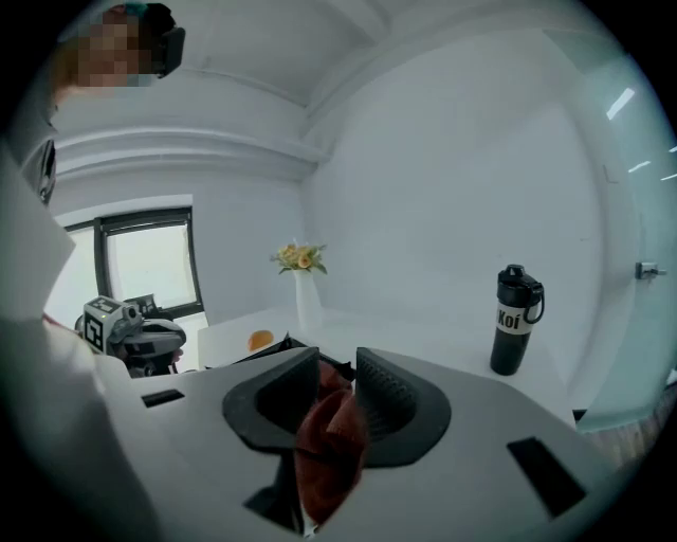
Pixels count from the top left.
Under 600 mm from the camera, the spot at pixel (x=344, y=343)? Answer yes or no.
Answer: Yes.
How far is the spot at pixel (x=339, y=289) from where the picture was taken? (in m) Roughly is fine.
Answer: Around 1.35 m.
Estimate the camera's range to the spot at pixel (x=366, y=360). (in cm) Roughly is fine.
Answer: Around 9 cm.
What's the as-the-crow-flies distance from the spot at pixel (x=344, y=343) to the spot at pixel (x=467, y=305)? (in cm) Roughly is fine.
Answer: Around 70 cm.
